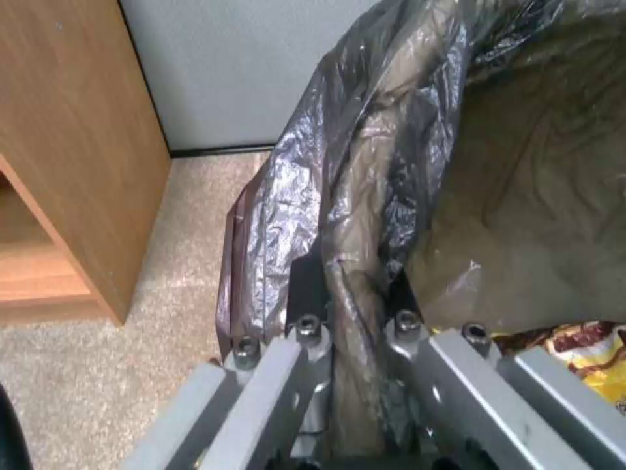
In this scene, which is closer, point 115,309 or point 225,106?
point 115,309

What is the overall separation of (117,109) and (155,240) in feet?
0.60

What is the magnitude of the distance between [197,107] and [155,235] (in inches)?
8.46

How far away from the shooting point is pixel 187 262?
57.9cm

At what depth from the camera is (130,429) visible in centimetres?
44.7

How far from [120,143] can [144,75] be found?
0.479 ft

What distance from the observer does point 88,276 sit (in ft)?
1.47

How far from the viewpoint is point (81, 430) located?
0.45 meters

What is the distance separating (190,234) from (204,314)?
0.471ft

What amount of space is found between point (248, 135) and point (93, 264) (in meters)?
0.36

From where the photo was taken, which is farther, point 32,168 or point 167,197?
point 167,197

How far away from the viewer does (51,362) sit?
1.632ft

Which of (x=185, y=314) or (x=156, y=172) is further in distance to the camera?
(x=156, y=172)

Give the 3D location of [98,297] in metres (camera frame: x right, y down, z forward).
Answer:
(-0.318, 0.066, 0.477)

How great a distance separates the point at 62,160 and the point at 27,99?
65 mm

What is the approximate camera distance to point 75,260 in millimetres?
429

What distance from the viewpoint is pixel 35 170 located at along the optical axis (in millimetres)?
365

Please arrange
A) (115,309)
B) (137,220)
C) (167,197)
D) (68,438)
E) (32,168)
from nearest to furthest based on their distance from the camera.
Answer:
(32,168) → (68,438) → (115,309) → (137,220) → (167,197)

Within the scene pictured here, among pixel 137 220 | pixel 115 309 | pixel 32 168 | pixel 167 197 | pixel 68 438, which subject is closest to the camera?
pixel 32 168

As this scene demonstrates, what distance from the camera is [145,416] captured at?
0.46 m

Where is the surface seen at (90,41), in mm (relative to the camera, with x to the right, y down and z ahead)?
(-319, -216, 460)

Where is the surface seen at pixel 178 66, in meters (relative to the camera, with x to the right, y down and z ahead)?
(-0.251, -0.248, 0.607)

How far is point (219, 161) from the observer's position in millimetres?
717
